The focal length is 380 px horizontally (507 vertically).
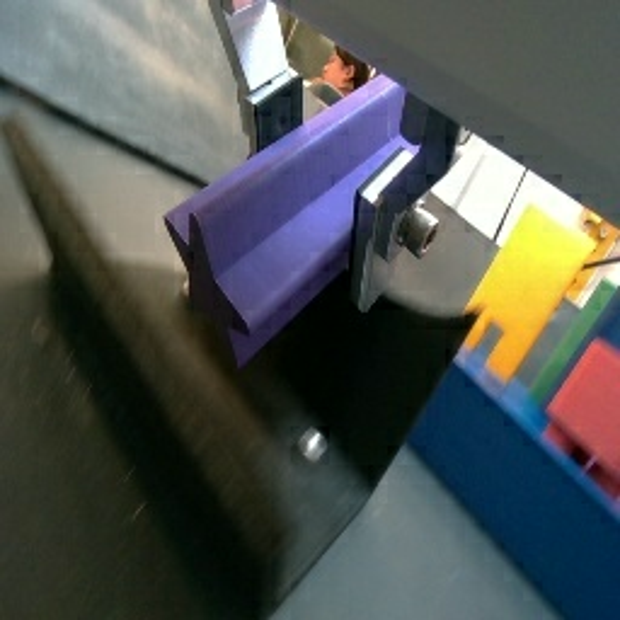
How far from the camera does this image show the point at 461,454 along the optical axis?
0.217 metres

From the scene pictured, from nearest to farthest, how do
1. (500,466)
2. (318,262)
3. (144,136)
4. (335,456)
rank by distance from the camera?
(318,262) → (335,456) → (500,466) → (144,136)

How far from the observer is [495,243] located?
0.540 meters

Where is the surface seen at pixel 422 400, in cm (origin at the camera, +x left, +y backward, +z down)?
(-4.5, -14.4, 2.6)

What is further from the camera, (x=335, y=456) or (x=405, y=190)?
(x=335, y=456)

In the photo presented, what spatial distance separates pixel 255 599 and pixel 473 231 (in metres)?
0.549

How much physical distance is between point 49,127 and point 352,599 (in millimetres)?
263

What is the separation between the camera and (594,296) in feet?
1.085

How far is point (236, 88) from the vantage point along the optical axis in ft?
1.439

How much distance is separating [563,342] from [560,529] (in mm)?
192

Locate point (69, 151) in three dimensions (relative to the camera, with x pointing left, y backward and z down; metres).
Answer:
(0.143, -0.229, -0.073)

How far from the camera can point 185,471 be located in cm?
10.1

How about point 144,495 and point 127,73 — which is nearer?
point 144,495

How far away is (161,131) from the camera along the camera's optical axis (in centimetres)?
32.9

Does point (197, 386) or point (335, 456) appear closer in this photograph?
point (197, 386)

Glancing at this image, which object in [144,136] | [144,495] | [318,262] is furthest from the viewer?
[144,136]

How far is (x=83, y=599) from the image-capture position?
2.86 inches

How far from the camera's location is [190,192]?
0.335 metres

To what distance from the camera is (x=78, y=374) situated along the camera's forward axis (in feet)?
0.365

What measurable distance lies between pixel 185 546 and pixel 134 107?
0.293 m

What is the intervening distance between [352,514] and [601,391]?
0.544ft

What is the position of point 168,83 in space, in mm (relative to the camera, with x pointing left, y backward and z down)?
(123, -344, -156)

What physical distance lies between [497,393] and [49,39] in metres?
0.337
